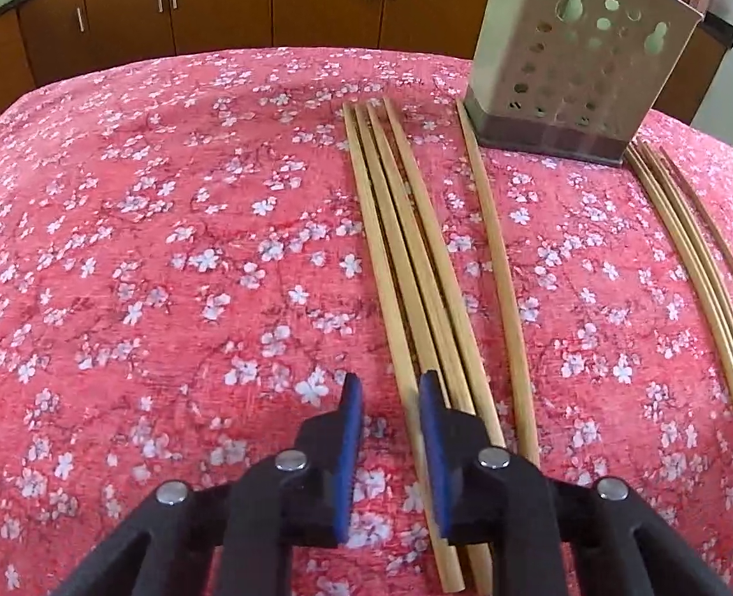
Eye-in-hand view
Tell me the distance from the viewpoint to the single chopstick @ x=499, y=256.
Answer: approx. 166 millimetres
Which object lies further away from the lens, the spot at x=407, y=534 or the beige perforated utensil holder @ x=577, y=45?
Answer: the beige perforated utensil holder @ x=577, y=45
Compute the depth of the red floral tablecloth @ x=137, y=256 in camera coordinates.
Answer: approx. 158 millimetres
